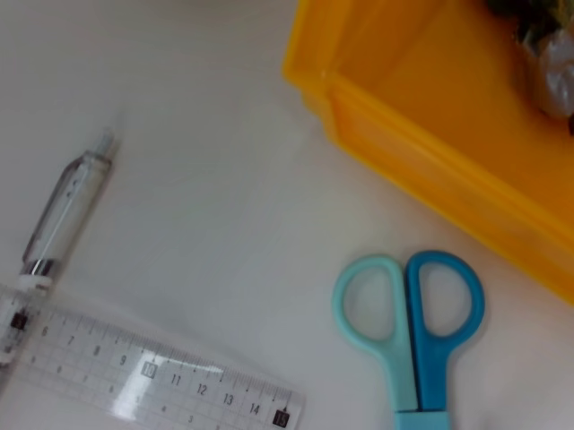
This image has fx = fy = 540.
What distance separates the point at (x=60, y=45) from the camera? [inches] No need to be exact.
about 9 in
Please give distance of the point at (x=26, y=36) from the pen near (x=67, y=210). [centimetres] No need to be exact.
about 8 cm
